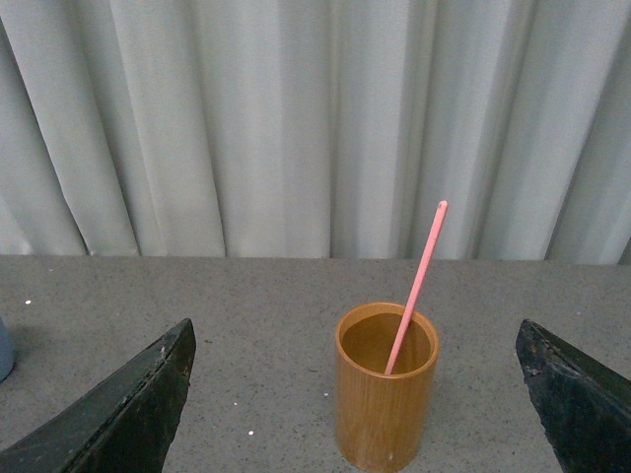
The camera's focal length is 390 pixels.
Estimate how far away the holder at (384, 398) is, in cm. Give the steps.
Actual size: about 7.1 cm
Edges: (337, 387), (430, 387)
Size in pixels = 430 - 337 = 93 px
Depth = focal length * actual size / size in pixels = 390 * 7.1 / 93 = 29.8 cm
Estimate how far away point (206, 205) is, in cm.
59.3
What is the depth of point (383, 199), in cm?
59.5
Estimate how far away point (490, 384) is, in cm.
42.1
